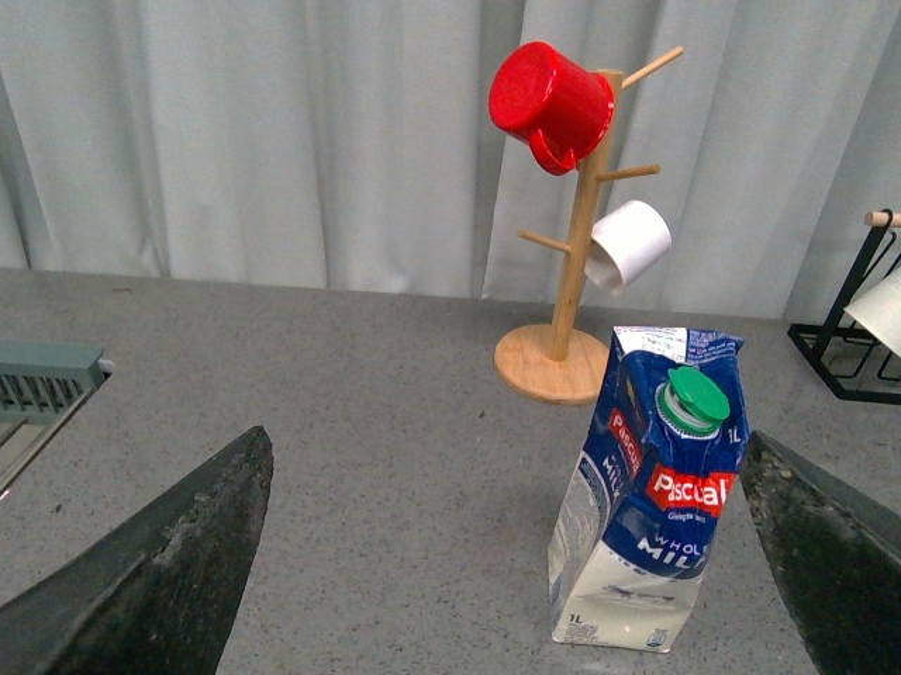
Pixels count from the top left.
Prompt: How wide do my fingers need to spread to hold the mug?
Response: 9.4 centimetres

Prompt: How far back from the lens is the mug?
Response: 39.2 centimetres

